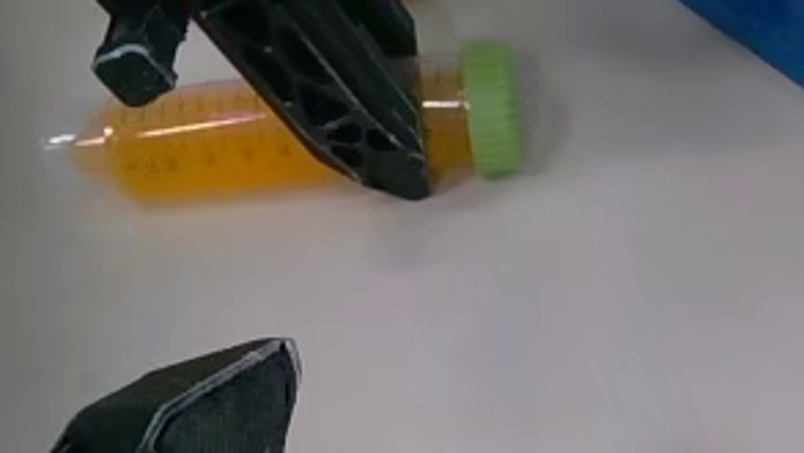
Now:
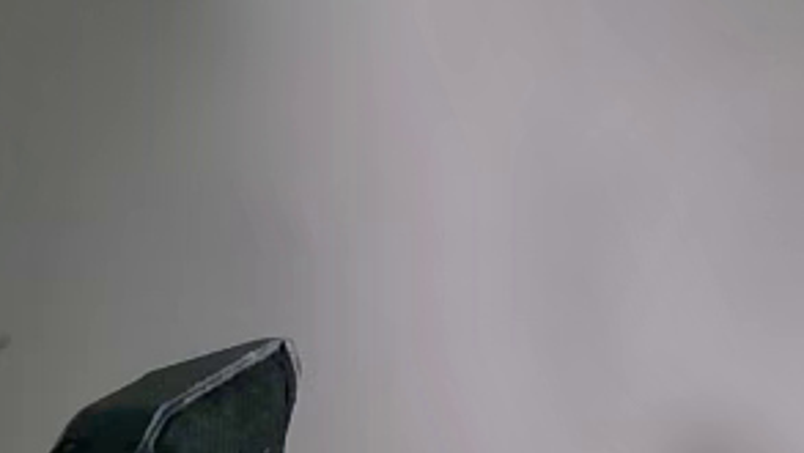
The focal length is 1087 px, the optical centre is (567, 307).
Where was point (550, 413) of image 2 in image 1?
out of view
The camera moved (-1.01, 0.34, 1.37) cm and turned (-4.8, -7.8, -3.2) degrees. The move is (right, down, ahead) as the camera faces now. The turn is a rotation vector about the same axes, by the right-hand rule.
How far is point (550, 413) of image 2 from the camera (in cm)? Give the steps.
Match in image 1: out of view, so can't triangulate
Depth by eye ~ 19.4 cm
